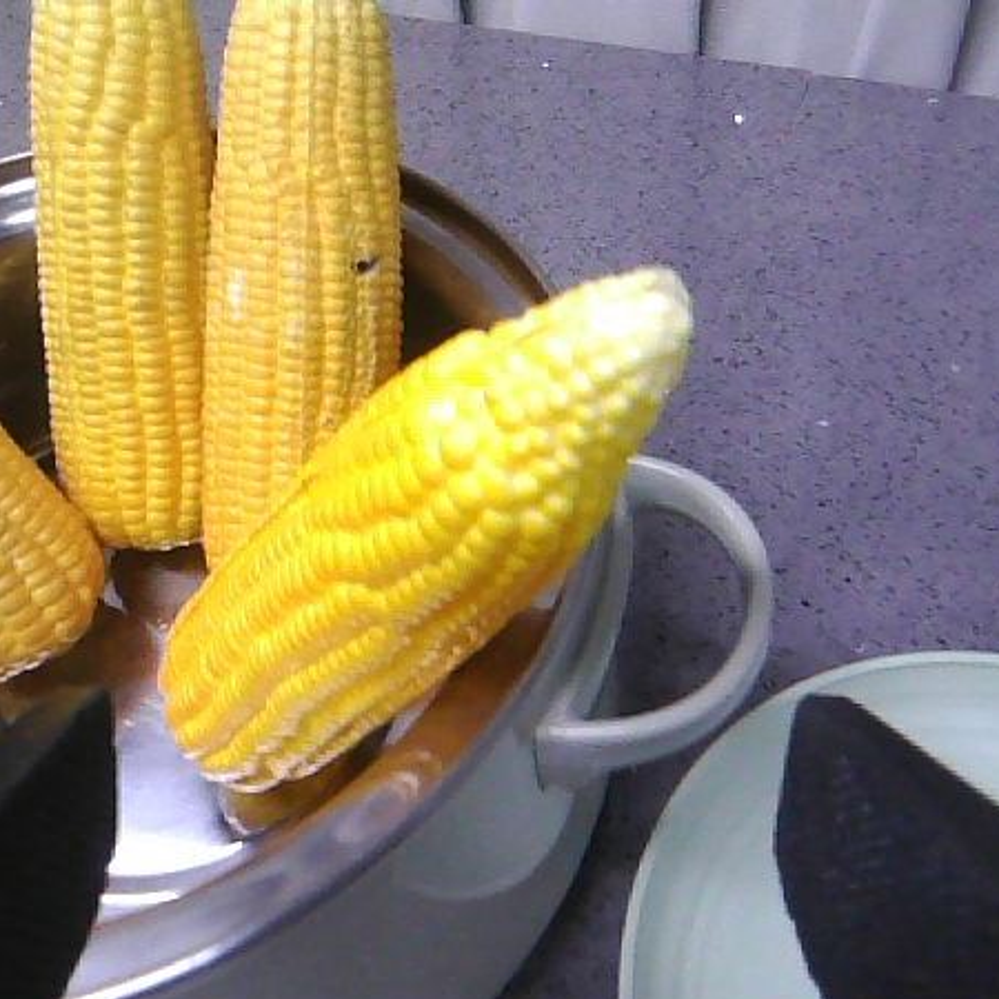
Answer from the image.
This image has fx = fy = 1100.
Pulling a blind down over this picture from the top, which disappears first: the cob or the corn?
The cob

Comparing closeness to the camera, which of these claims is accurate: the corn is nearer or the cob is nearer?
The corn is nearer

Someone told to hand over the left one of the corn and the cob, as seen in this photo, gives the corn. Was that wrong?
Yes

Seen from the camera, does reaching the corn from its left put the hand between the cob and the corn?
Yes

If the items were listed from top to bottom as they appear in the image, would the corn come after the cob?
Yes

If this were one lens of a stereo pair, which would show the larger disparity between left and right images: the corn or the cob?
The corn

